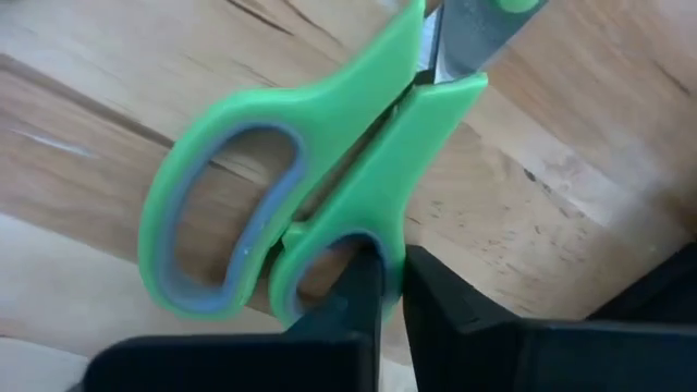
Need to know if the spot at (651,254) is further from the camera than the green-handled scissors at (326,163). yes
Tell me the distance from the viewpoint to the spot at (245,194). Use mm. 91 mm
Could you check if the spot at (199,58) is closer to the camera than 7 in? yes
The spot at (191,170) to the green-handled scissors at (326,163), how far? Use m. 0.031 m
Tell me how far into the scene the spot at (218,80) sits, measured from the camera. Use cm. 8.0 cm
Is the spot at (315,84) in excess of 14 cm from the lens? no
